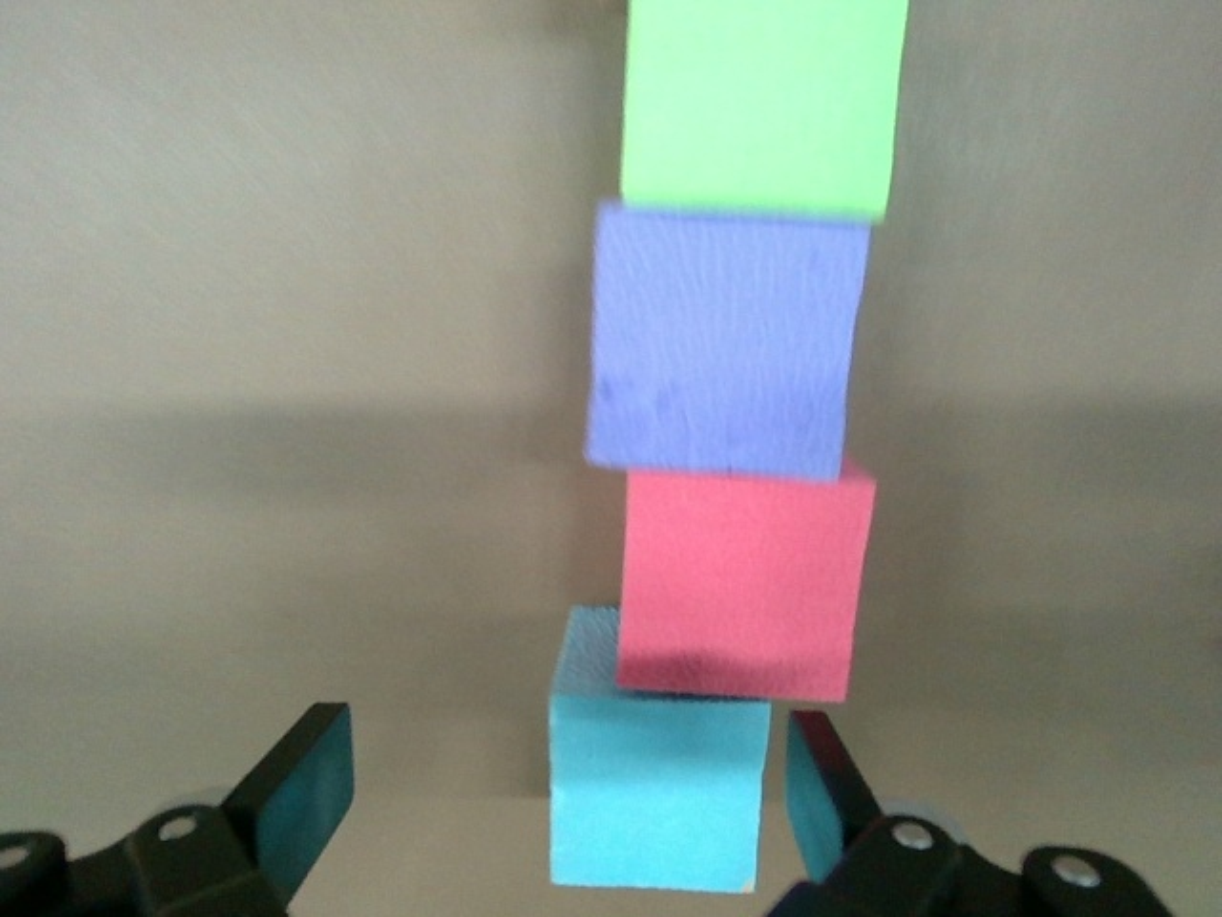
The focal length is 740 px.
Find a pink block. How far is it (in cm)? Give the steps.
Position in the image: (739, 564)
Endpoints: (625, 569), (859, 583)
Span in the image = sqrt((859 - 625)**2 + (583 - 569)**2) = 234 px
Physical span ~ 5.6 cm
Distance from the camera = focal length * physical span / span in the image = 740 * 5.6 / 234 = 17.7 cm
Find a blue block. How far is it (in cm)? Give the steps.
Position in the image: (655, 772)
Endpoints: (550, 744), (764, 754)
Span in the image = sqrt((764 - 550)**2 + (754 - 744)**2) = 214 px
Physical span ~ 5.7 cm
Distance from the camera = focal length * physical span / span in the image = 740 * 5.7 / 214 = 19.7 cm
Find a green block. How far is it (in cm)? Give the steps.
Position in the image: (757, 100)
Endpoints: (627, 96), (894, 110)
Span in the image = sqrt((894 - 627)**2 + (110 - 96)**2) = 267 px
Physical span ~ 5.7 cm
Distance from the camera = focal length * physical span / span in the image = 740 * 5.7 / 267 = 15.8 cm
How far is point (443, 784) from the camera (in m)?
0.273
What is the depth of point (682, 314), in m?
0.163
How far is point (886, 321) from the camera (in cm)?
22.5
